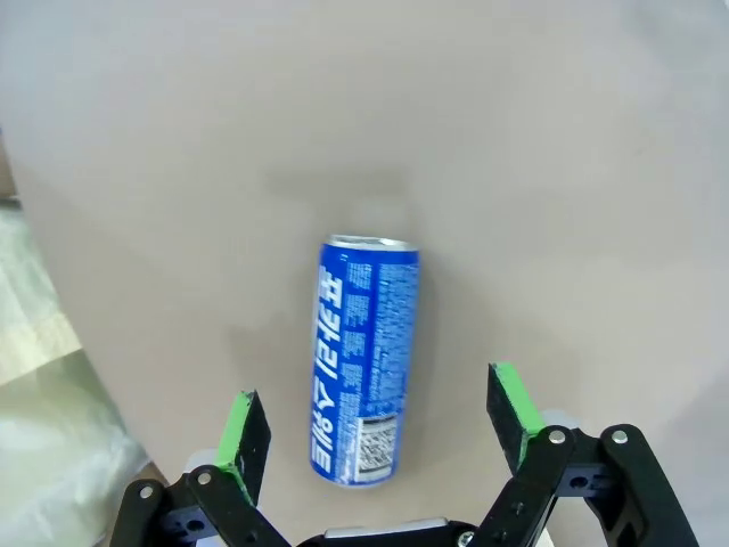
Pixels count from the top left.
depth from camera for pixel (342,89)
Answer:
I'd say 22.2 centimeters.
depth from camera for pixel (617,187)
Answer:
I'd say 21.9 centimeters.
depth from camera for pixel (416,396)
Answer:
I'd say 24.8 centimeters.
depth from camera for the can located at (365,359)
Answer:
I'd say 19.1 centimeters.
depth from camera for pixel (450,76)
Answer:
I'd say 21.7 centimeters.
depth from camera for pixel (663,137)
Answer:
I'd say 21.0 centimeters.
